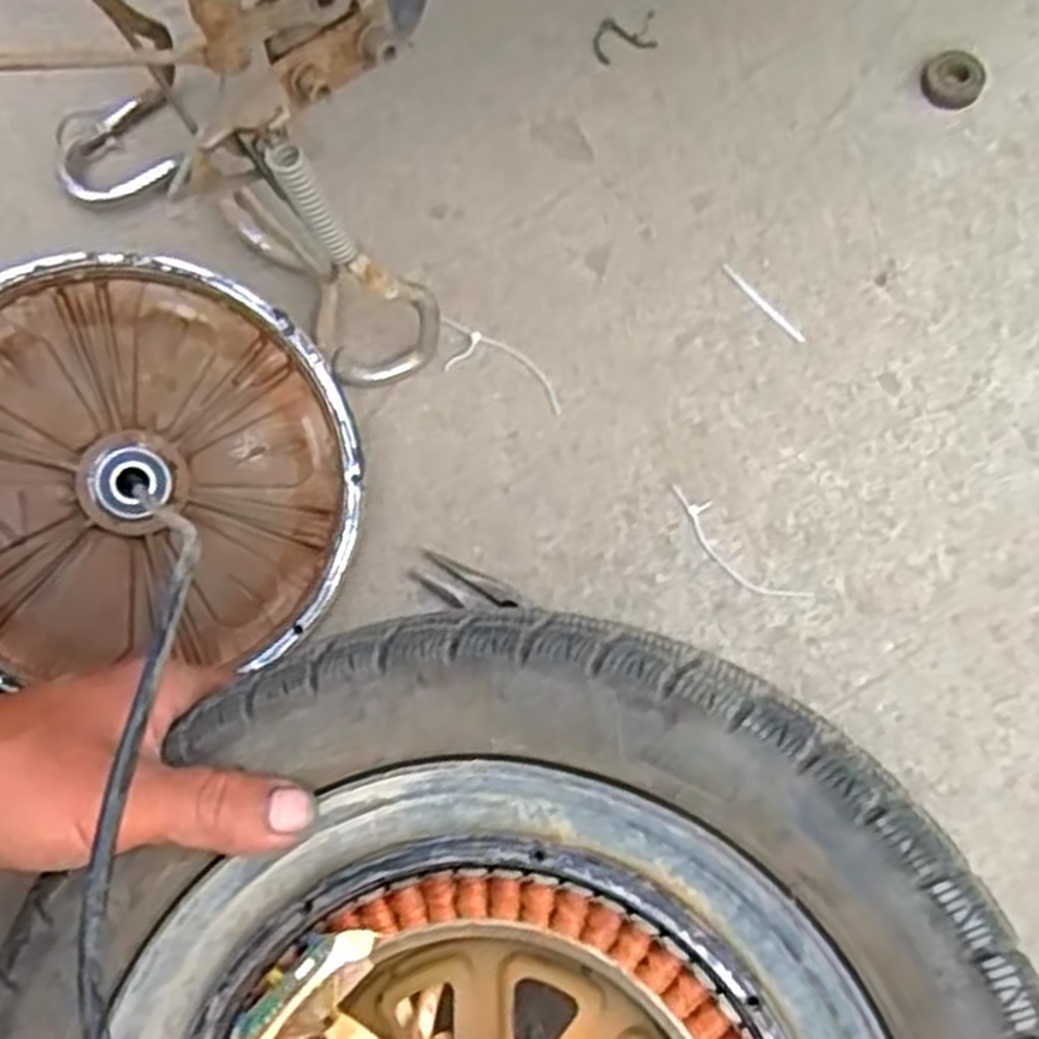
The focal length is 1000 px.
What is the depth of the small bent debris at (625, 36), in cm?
61.4
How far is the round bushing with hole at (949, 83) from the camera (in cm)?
58.8
